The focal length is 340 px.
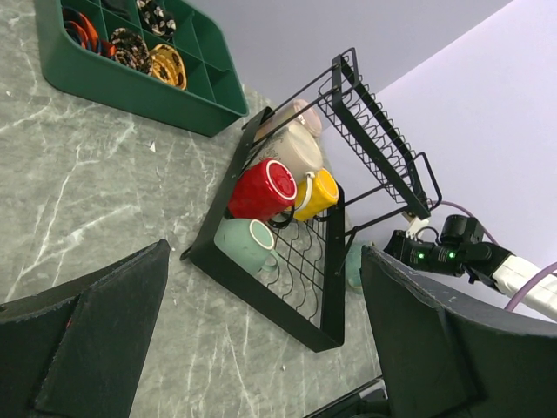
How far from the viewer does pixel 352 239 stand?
0.690 m

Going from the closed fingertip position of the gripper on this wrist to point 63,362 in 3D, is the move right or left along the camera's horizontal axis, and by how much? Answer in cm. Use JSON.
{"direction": "left", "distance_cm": 4.3}

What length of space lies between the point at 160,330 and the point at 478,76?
0.900m

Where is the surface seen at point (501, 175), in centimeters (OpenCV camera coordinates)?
(51.2, -8.1, 76.9)

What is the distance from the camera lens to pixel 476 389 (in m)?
0.064

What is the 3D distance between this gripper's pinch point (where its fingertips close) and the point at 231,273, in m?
0.302

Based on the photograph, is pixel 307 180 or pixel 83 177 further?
pixel 307 180

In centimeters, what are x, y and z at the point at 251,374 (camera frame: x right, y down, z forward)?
(-3.6, 22.3, 46.3)

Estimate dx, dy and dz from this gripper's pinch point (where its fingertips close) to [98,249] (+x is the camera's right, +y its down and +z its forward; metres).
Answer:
(-0.195, 0.025, 0.231)

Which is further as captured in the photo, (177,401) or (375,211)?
(375,211)

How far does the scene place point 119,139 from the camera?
0.470 meters

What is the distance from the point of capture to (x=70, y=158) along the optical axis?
1.321ft

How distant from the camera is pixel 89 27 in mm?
430

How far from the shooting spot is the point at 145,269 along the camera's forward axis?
4.87 inches

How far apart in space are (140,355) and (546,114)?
91.9cm

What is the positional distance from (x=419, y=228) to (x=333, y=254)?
196 millimetres

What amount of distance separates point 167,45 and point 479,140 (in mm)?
719

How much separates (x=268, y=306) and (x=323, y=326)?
15.7 cm

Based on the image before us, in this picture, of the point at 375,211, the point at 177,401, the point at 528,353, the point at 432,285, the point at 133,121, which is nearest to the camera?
the point at 528,353

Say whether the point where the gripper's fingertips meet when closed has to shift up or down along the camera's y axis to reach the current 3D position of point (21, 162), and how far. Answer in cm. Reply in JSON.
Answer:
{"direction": "up", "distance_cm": 7.0}

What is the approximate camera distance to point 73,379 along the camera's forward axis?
81mm

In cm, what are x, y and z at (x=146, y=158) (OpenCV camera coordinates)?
(-19.0, -7.7, 49.3)

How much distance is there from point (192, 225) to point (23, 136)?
229 millimetres

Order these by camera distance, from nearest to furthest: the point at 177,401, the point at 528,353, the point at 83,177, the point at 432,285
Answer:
1. the point at 528,353
2. the point at 432,285
3. the point at 177,401
4. the point at 83,177

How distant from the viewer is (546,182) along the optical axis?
0.716m

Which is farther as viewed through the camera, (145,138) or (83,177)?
(145,138)

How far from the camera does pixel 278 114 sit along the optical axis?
0.640 metres
